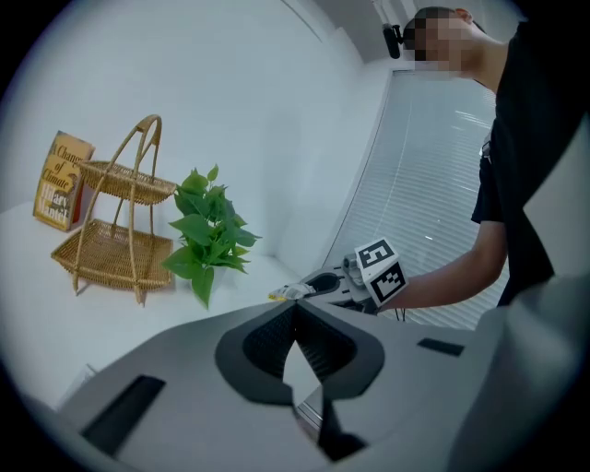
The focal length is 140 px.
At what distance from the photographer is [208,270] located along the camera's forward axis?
0.241 metres

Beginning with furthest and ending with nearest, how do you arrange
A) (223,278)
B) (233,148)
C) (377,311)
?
(233,148) > (223,278) > (377,311)

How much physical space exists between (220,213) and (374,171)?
0.689 metres

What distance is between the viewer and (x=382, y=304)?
182 mm

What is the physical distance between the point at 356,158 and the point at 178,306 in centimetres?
90.6

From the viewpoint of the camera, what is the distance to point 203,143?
39.5 centimetres

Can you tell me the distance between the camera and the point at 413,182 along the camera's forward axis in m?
0.473

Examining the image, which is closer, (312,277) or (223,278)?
(312,277)

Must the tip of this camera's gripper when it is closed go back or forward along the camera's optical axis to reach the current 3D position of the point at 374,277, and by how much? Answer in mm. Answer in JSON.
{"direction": "forward", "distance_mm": 62}

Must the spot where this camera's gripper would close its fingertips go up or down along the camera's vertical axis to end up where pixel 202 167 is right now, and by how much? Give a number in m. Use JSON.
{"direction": "up", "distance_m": 0.297}

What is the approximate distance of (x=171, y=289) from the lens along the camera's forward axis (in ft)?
0.827

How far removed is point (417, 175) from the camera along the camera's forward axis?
46.5cm

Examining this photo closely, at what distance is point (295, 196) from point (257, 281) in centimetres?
49.4

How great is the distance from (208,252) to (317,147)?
31.10 inches

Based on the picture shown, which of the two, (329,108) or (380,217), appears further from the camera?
(329,108)

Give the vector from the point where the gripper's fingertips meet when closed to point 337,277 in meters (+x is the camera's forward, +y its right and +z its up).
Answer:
(0.137, 0.073, -0.028)

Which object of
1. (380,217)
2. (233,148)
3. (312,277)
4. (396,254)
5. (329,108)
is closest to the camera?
(396,254)

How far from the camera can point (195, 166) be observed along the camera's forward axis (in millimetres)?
411

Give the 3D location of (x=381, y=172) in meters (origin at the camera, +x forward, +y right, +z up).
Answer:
(0.573, 0.416, 0.292)

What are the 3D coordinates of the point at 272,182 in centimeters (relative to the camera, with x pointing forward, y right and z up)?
(64.2, -10.5, 24.9)

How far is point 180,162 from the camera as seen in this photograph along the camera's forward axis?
0.372m

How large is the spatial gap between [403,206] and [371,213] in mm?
143

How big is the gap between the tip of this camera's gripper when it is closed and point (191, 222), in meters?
0.220

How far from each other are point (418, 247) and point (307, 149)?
0.704m

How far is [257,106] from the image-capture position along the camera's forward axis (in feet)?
1.482

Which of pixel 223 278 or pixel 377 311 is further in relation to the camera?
pixel 223 278

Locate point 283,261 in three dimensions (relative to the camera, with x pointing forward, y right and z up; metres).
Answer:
(0.792, -0.063, -0.160)
